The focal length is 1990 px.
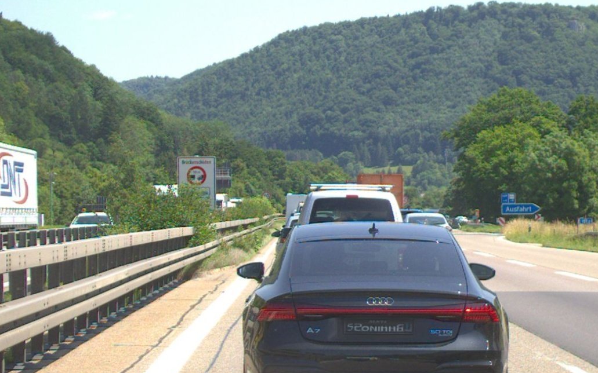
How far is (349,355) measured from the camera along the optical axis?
502 inches

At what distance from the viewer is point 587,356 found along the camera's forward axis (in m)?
20.6

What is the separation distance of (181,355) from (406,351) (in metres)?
7.59

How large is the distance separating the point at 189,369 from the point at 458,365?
616cm

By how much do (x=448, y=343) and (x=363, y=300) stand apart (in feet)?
2.13

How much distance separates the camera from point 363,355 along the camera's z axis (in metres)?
12.9

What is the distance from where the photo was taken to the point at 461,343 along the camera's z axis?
12951 millimetres

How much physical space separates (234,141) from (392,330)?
198 ft

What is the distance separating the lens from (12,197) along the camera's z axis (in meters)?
70.2

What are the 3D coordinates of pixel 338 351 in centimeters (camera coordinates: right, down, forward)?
(26, 107, 1292)

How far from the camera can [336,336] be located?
13.0 m

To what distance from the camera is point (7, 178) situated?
69.1 m

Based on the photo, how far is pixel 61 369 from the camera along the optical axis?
18.6 m

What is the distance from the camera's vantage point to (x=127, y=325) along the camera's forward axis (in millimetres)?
25144

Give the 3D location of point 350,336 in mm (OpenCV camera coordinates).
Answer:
(333, 974, 12981)

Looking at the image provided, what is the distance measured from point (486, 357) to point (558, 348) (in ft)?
28.7

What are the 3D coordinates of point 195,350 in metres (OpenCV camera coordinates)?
(-1.10, 1.74, 21.08)
